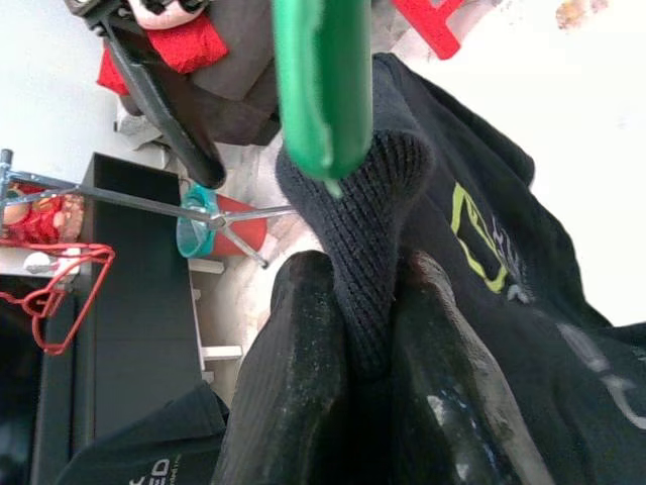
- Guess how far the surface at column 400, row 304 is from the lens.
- 69 mm
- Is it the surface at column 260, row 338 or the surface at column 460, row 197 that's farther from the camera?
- The surface at column 460, row 197
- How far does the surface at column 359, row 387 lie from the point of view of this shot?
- 66 mm
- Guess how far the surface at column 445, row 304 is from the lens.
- 67 mm
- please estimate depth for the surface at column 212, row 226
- 1220 mm
